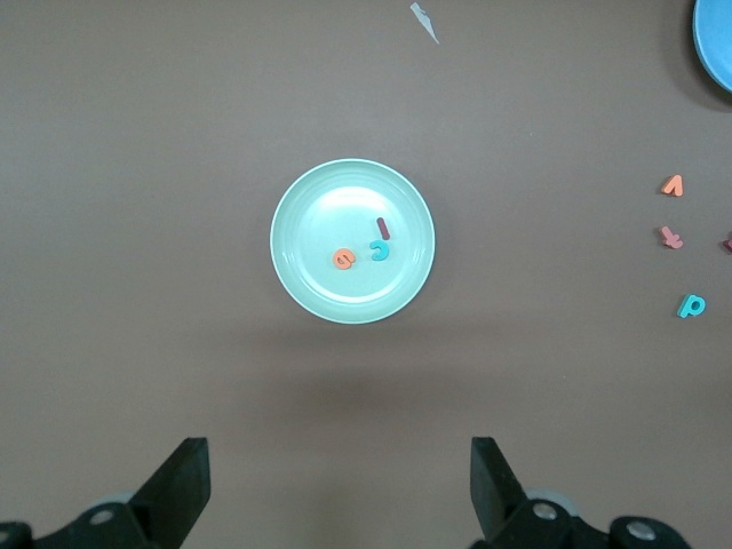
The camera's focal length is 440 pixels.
What distance is the point at [216, 421] from the camera at?
58.1 centimetres

Is the gap between the camera and the point at [301, 267] smaller than 86 centimetres?
Yes

Locate a green plate and estimate the distance from the camera (centimeters).
[308, 280], 54.6 centimetres

